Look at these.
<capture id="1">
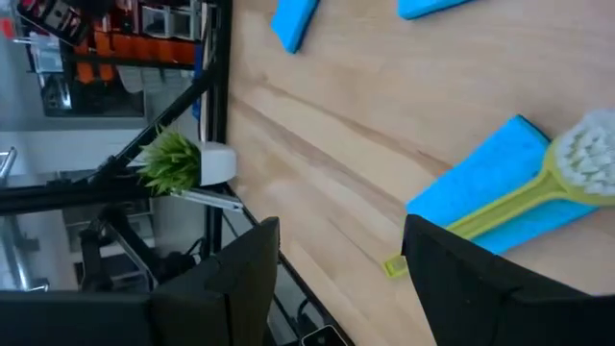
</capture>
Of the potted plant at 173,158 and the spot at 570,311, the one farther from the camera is the potted plant at 173,158.
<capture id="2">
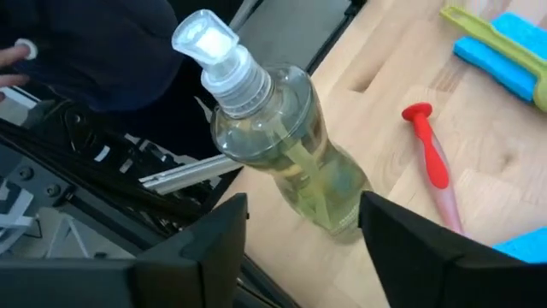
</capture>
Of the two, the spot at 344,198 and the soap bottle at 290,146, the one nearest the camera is the soap bottle at 290,146.
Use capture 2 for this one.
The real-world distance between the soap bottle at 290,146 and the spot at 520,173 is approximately 9 in.
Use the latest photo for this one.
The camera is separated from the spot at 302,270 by 11 in.
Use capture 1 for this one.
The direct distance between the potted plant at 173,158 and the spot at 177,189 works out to 3 in.
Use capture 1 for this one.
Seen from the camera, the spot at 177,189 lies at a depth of 22 in.
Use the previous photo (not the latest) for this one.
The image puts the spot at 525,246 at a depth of 7 in.
